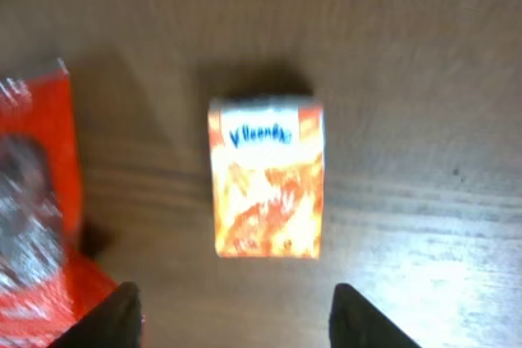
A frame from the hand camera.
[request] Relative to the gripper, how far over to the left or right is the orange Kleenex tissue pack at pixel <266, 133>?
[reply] right 0.6 in
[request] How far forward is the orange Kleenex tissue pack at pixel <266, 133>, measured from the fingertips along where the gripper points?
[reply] approximately 3.7 in
